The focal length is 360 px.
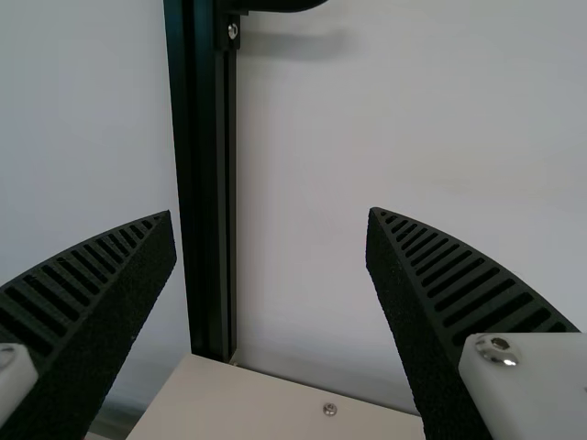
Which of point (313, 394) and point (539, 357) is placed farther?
point (313, 394)

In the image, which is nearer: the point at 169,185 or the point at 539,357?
the point at 539,357

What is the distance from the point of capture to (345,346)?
0.405 m

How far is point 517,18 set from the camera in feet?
0.826

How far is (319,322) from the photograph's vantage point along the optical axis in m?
0.402

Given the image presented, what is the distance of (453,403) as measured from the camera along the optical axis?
0.071 meters

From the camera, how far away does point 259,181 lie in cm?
35.3

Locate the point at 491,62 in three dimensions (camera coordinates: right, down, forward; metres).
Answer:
(0.148, -0.114, 0.266)

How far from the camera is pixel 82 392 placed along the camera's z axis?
0.080 metres

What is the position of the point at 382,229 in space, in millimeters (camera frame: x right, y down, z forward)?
(29, 5, 118)

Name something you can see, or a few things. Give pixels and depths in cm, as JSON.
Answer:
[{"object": "black post", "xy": [204, 183], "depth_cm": 31.2}]

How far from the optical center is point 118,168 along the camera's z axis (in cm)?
38.4

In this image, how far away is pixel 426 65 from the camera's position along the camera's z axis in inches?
10.94

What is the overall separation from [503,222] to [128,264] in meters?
0.308

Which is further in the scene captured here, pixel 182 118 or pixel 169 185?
pixel 169 185

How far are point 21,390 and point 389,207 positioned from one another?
302 mm

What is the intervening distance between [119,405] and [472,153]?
0.617 metres

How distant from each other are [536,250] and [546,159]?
0.081 metres
